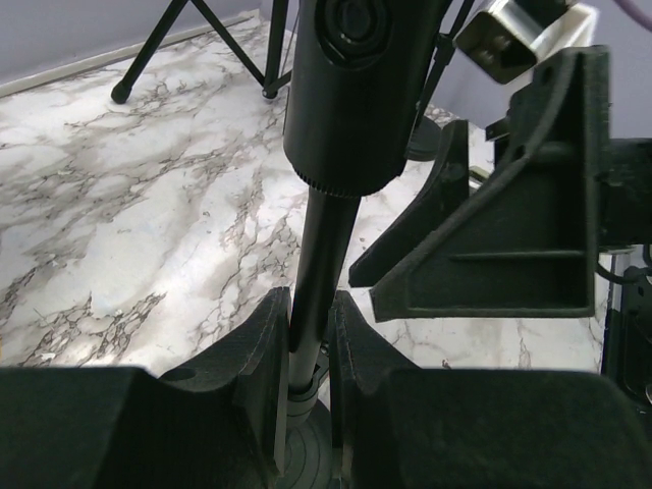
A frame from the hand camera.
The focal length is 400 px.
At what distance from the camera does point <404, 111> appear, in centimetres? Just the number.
6.8

